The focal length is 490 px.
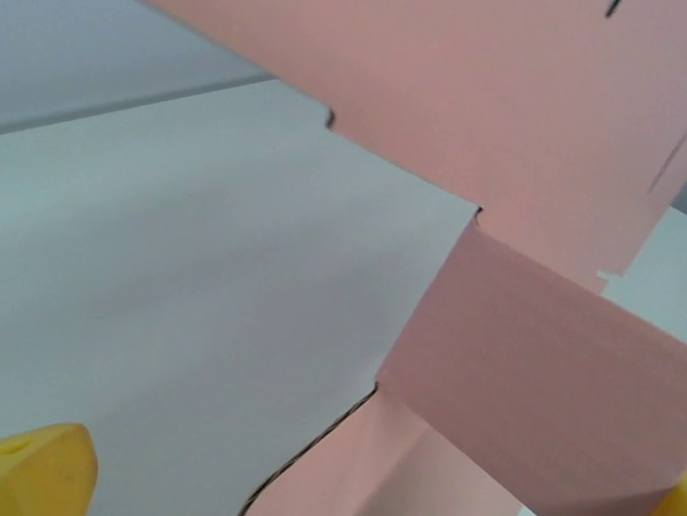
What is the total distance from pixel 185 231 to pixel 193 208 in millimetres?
34

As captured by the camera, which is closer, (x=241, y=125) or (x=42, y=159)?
(x=42, y=159)

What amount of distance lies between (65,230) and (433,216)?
13.59 inches

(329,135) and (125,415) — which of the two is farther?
(329,135)

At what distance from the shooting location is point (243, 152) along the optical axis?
52.8cm

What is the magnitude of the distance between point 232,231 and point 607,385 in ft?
1.269

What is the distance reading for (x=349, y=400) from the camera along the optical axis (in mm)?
329

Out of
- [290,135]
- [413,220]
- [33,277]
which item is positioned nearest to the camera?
[33,277]

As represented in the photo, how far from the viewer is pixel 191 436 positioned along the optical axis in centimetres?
28.8

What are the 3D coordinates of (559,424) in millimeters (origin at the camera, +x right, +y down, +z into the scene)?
(36, 27, 79)

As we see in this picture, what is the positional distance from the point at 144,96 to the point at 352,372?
0.454 m

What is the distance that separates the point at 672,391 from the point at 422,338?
0.132ft

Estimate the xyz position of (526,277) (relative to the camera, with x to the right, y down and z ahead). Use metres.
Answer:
(0.031, 0.003, 0.081)

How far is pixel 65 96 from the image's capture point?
1.748 feet

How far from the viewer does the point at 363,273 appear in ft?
1.396

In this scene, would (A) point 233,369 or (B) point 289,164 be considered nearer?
(A) point 233,369

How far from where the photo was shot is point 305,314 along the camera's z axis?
378 mm

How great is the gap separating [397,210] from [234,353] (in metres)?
0.244

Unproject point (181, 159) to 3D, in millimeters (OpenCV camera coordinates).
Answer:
(-166, -101, 496)

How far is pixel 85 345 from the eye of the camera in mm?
318

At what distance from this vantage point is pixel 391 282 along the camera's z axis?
425 mm

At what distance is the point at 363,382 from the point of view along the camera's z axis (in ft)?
1.123

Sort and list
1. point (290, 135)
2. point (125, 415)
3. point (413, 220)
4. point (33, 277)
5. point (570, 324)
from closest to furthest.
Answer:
point (570, 324) → point (125, 415) → point (33, 277) → point (413, 220) → point (290, 135)
